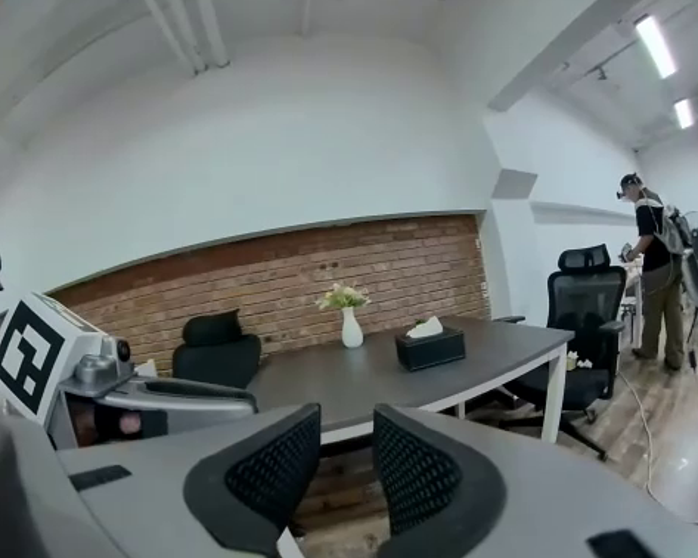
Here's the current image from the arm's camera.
closer to camera: the point at (289,112) or the point at (354,501)?
The point at (354,501) sits closer.
What's the camera depth reading for the point at (354,262)?
It's about 4.2ft away.
What's the z-distance of the point at (439,300) from the camera?
4.5ft.
What depth would a depth sensor at the camera report for the point at (500,269)?
Approximately 4.3ft.
The point at (471,301) is how far from the camera?
The camera is 4.7ft from the point at (471,301).
